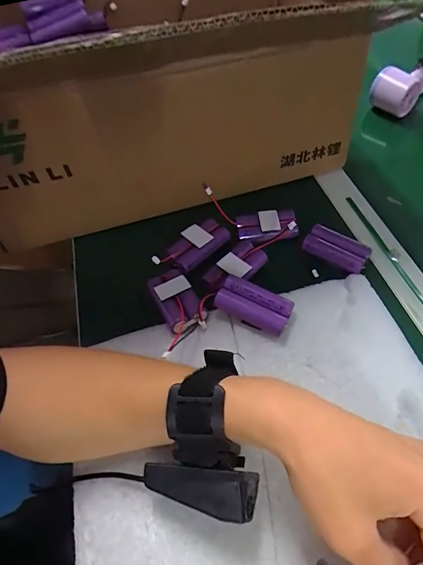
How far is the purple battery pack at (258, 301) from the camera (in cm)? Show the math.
Opposite edges: (218, 289), (288, 321)
Physical size ≈ 6.9 cm
Apparent size = √((288 − 218)² + (321 − 289)²) = 77 px
Focal length ≈ 380 px
Depth = focal length × physical size / apparent size = 380 × 6.9 / 77 = 34.1 cm
